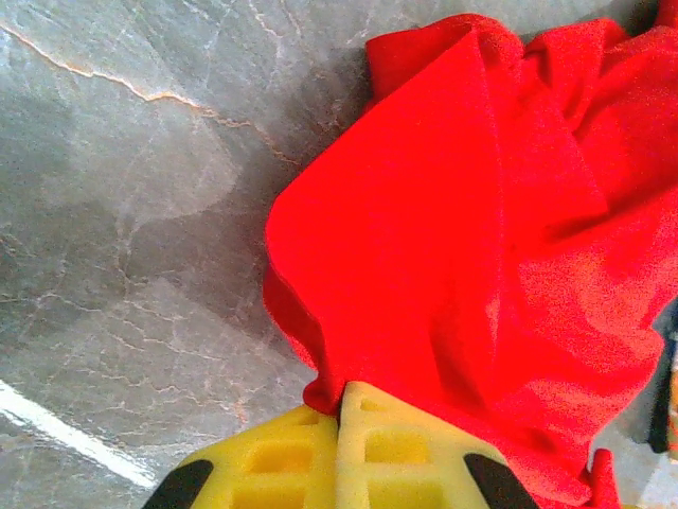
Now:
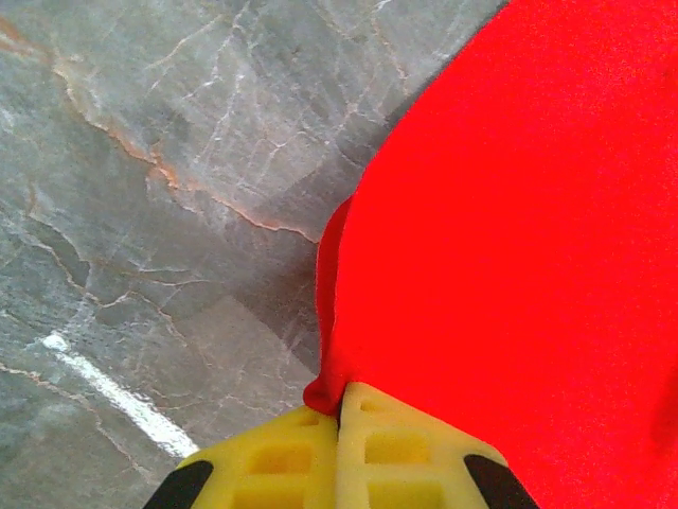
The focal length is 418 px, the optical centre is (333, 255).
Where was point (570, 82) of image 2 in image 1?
out of view
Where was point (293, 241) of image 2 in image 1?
[117, 94]
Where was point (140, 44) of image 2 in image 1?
out of view
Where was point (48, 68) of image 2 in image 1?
out of view
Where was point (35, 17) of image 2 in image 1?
out of view
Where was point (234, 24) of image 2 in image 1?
out of view
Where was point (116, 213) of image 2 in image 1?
out of view
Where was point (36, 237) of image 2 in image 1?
out of view
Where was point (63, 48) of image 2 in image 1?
out of view
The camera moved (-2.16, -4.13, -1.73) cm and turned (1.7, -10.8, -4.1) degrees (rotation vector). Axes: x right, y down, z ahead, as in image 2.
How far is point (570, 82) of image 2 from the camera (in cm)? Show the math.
Match in image 1: out of view, so can't triangulate
Depth ≈ 16.9 cm
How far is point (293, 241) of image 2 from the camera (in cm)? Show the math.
Match in image 1: (117, 94)
Lens distortion: small
With the camera's turn undone = (117, 94) rotated by (-1.7, 10.8, 4.1) degrees = (221, 108)
Parallax in y = 108 - 241 = -133 px
Pixels from centre = 108 - 255 = -147 px
Depth = (focal length × move down - pixels from centre × move ahead) / parallax = (418 × (-4.13) - (-147) × (-1.73)) / (-133) = (-1726.34 - 254.31) / (-133) = -1980.65 / (-133) = 14.9 cm
